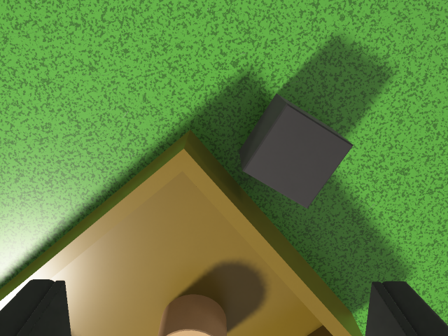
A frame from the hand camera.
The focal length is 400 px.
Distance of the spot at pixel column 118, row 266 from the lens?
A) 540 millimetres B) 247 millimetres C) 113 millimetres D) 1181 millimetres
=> B
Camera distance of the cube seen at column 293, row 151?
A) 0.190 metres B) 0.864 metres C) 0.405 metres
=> A
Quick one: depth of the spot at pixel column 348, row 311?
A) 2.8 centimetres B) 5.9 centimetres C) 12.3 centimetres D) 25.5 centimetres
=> D
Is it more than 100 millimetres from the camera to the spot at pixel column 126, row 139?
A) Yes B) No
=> A
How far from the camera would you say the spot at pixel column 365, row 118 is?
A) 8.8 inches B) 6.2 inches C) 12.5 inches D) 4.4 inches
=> A
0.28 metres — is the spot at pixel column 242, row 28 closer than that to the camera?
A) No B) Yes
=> B
